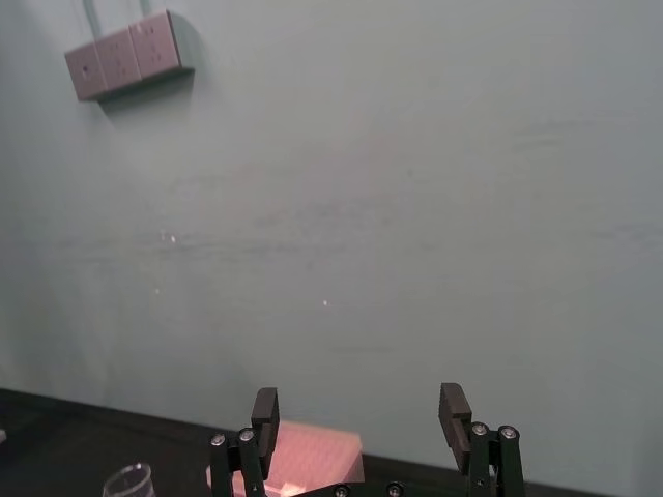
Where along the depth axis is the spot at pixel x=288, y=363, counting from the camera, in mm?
Approximately 786mm.
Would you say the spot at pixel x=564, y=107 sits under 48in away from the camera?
Yes.
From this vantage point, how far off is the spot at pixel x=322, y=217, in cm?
Approximately 67.2cm.
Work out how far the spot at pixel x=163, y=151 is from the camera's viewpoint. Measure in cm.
Approximately 76.4cm.
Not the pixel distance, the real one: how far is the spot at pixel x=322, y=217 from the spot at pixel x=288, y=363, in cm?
Approximately 30.2cm.
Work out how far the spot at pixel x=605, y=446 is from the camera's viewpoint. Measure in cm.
Approximately 59.1cm.
